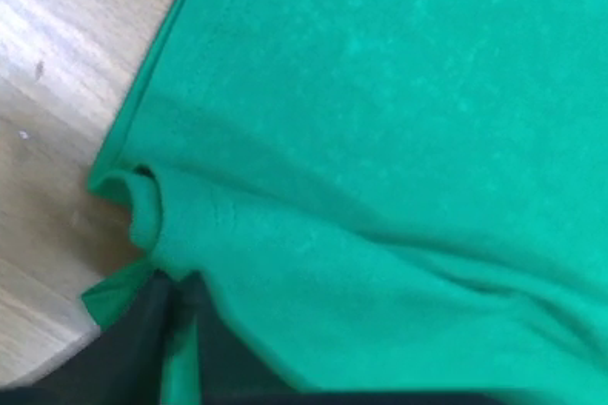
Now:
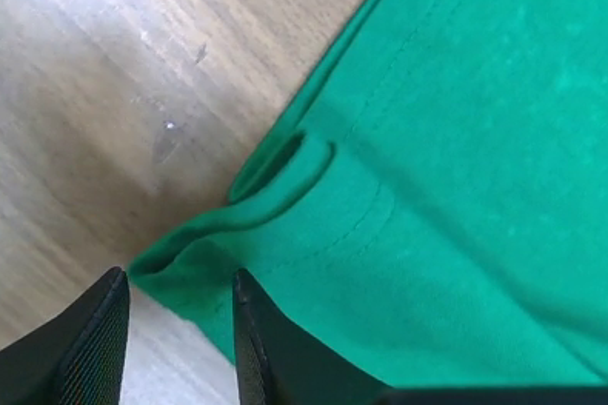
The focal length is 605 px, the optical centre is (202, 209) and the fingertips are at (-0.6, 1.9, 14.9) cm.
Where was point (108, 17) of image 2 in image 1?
out of view
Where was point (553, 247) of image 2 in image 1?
[377, 185]
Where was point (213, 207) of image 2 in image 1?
[74, 197]
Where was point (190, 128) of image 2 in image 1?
[42, 135]
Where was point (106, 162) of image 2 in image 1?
out of view
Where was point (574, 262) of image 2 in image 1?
[398, 195]
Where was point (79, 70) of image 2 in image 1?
out of view
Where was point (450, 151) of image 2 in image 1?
[270, 119]
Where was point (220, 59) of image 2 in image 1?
[57, 72]
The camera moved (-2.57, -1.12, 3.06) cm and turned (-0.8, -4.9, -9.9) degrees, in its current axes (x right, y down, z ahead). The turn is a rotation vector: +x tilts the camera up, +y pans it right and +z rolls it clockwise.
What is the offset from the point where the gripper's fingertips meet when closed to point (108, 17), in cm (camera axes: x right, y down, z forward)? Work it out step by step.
Match in image 1: out of view, so can't triangulate
Estimated depth ≈ 15.1 cm
Right of the camera = (x - centre x) * depth / focal length = (108 - 202) * 15.1 / 605 = -2.3 cm
Down from the camera = (y - centre y) * depth / focal length = (17 - 209) * 15.1 / 605 = -4.8 cm
Offset = (right, down, depth) - fingertips = (-2.3, -4.8, 15.1) - (-0.6, 1.9, 14.9) = (-1.7, -6.7, 0.2) cm
Is that point where the fingertips would close? no
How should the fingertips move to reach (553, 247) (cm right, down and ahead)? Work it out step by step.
Match in image 1: (377, 185)
Lens distortion: small
Corrected for the turn = (377, 185) rotated by (0.8, 4.9, 9.9) degrees = (437, 212)
Shift in x = 437 - 553 = -116 px
Pixels from centre = 437 - 202 = 235 px
Depth = (focal length * move right - pixels from centre * move ahead) / shift = (605 * (-2.57) - 235 * 3.06) / (-116) = (-1554.85 - 719.1) / (-116) = -2273.95 / (-116) = 19.6 cm
Right of the camera = (x - centre x) * depth / focal length = (553 - 202) * 19.6 / 605 = 11.4 cm
Down from the camera = (y - centre y) * depth / focal length = (247 - 209) * 19.6 / 605 = 1.2 cm
Offset = (right, down, depth) - fingertips = (11.4, 1.2, 19.6) - (-0.6, 1.9, 14.9) = (12.0, -0.7, 4.7) cm
Is that point where the fingertips would close? no
